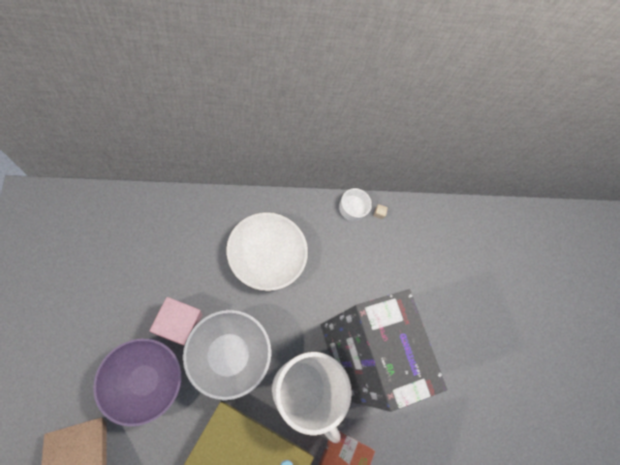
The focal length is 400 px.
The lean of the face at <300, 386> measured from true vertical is 90°.
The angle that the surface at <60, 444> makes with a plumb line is 67°.
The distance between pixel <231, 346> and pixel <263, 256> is 157 mm.
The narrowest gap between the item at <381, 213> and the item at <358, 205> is 15 mm.
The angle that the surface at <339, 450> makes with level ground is 90°.
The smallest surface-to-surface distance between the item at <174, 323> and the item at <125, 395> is 9 mm.
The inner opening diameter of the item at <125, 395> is 110 mm.
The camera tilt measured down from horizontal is 68°.
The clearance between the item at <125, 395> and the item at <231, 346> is 11 mm.
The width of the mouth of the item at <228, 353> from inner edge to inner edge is 116 mm.
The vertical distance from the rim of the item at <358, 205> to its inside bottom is 24 mm.
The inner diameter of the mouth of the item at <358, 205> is 52 mm.
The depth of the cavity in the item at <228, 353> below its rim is 57 mm.
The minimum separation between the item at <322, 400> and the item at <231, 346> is 16 mm.
